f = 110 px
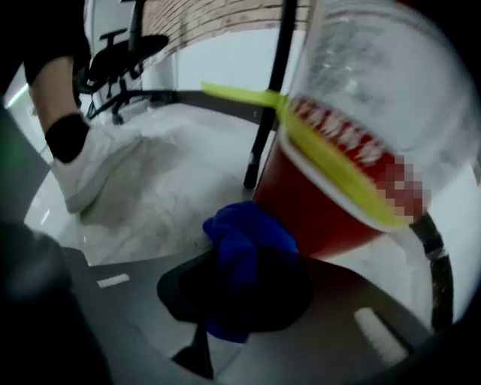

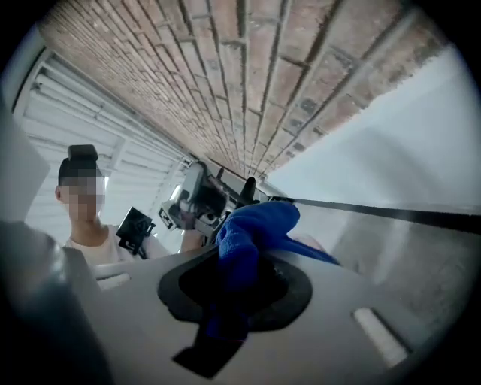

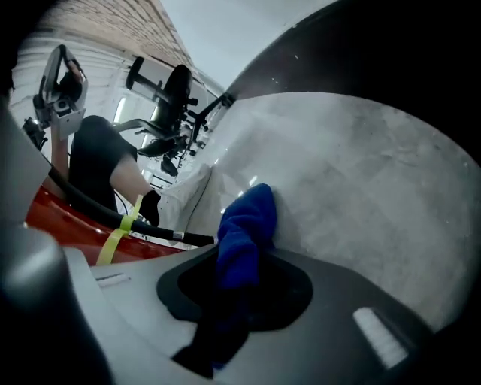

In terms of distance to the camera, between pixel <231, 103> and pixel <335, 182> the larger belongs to pixel <231, 103>.
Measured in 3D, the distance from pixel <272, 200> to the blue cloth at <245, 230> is 4 cm.
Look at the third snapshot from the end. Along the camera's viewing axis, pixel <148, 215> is 14 cm out.
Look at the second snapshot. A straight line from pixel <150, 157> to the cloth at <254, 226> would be 310 cm long.
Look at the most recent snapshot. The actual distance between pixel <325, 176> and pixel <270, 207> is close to 6 cm.
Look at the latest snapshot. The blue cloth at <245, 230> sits 10 cm from the camera.
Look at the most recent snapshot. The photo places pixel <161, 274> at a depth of 5 cm.
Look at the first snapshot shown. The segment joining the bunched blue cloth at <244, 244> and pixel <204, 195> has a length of 12 cm.
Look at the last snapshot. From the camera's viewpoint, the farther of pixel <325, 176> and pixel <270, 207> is pixel <270, 207>.
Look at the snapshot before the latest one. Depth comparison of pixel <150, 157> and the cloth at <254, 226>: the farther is pixel <150, 157>.
